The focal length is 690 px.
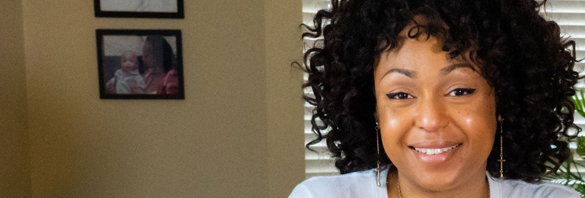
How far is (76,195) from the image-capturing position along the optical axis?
3351mm

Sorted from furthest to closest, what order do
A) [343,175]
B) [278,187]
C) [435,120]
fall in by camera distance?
[278,187] → [343,175] → [435,120]

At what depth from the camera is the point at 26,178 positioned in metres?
3.28

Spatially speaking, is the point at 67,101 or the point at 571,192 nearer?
the point at 571,192

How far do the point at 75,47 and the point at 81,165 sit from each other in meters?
0.58

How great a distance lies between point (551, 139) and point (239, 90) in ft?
6.23

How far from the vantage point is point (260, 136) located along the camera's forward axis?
333 centimetres

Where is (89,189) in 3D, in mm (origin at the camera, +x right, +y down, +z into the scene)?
(-1007, 447, 3349)

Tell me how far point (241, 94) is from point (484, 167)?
1.91m

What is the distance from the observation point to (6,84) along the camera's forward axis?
121 inches

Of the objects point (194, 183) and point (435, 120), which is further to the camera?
point (194, 183)

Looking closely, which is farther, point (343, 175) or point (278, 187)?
point (278, 187)

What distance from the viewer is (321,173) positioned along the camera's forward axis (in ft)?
11.0

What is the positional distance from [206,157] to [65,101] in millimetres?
738

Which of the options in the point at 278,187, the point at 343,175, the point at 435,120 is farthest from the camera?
the point at 278,187

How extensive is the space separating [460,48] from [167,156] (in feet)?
7.37

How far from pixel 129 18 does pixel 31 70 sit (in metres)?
0.55

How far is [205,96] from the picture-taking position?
334cm

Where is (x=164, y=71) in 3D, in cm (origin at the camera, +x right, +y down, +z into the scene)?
(-62, -13, 328)

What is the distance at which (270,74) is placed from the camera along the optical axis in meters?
3.25

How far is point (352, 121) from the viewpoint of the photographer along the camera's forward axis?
162cm

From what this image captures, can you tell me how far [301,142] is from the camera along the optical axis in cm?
327

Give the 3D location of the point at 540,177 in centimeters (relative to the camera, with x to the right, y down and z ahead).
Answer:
(59, 19, 167)
